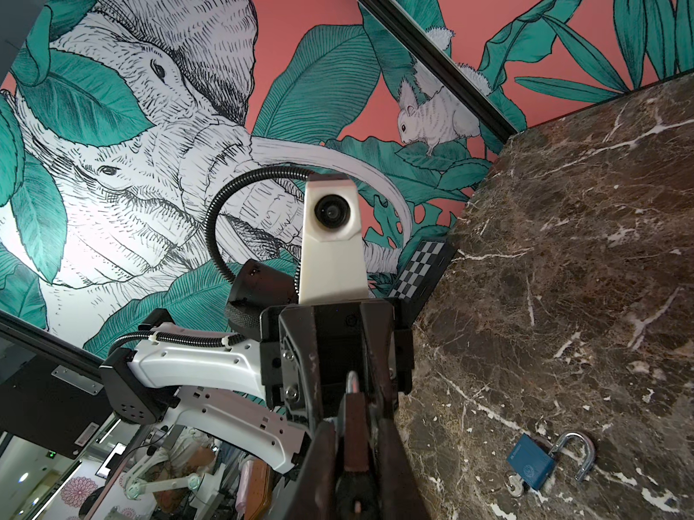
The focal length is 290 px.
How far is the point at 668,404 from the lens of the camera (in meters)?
0.236

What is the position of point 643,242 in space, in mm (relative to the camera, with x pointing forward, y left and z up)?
(324, -337, 19)

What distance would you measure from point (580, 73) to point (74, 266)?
3.563ft

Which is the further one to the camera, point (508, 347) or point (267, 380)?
point (508, 347)

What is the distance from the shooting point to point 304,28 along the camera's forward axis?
0.678m

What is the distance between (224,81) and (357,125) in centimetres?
30.7

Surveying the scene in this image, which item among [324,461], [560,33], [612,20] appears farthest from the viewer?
[560,33]

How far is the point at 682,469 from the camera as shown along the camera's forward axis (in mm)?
210

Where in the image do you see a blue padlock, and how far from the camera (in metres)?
[530,463], 0.288 metres

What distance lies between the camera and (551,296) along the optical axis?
38.8cm

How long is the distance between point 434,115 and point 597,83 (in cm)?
32.4

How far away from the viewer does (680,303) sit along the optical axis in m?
0.267

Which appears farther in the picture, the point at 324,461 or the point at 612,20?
the point at 612,20

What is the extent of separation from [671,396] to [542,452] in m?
0.117

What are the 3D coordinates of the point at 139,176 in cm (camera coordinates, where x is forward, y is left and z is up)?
(65.3, 45.2, 16.9)

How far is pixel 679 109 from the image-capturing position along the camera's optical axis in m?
0.377

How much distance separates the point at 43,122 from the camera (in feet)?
2.003

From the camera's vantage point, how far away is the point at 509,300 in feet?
1.462
